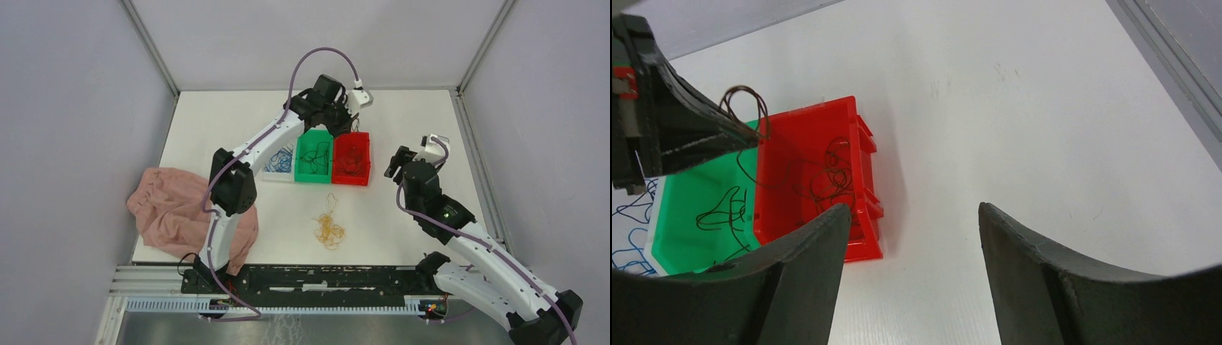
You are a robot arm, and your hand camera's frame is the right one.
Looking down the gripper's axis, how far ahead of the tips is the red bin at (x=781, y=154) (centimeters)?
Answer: Around 17.3cm.
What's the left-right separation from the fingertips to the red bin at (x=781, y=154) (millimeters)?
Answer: 160mm left.
